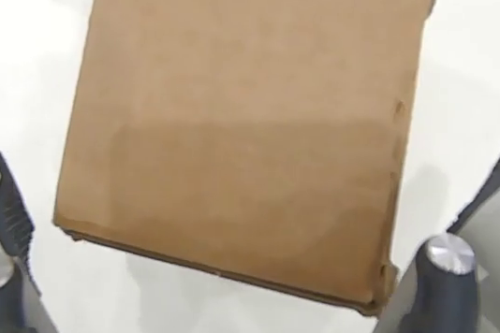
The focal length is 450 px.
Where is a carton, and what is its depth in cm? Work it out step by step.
Position in the image: (245, 114)
Endpoints: (77, 82), (408, 134)
Size in the image = sqrt((408 - 77)**2 + (134 - 82)**2) = 335 px
Real size ~ 7.6 cm
Distance = focal length * real size / size in the image = 450 * 7.6 / 335 = 10.2 cm
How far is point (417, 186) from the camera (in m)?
0.173
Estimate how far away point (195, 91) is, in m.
0.101
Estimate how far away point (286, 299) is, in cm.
18.1
